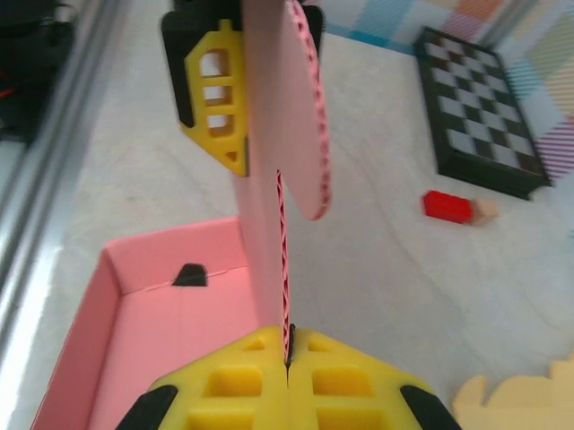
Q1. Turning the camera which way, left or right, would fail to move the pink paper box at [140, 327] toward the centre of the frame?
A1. right

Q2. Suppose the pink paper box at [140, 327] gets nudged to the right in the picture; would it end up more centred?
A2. yes

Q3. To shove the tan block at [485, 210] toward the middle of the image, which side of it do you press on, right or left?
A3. right

